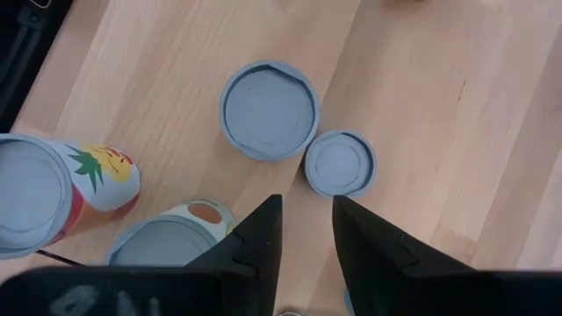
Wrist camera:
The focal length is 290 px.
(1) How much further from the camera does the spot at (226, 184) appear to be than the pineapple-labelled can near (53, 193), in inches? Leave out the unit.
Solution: 3.4
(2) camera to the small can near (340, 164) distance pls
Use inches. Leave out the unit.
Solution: 10.3
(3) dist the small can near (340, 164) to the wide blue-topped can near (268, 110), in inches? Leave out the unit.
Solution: 4.1
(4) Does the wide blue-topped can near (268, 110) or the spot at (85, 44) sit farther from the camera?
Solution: spot at (85, 44)
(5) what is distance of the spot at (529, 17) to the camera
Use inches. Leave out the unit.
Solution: 12.0
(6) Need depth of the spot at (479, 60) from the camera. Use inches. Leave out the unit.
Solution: 11.8
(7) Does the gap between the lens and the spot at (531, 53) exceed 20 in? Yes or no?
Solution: no
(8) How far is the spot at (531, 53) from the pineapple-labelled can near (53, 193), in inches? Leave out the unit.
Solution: 17.4
